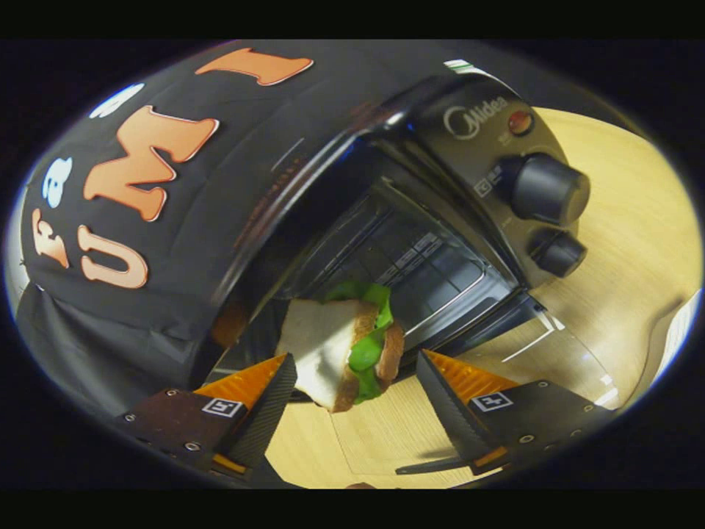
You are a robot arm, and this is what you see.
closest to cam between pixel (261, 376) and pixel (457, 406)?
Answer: Pixel (457, 406).
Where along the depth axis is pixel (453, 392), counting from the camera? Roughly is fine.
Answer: 85 mm.
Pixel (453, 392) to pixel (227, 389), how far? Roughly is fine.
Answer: 106 mm.
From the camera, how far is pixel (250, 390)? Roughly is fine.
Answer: 92 mm.
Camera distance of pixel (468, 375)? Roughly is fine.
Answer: 99 mm.
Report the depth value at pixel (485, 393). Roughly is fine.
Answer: 79 mm.
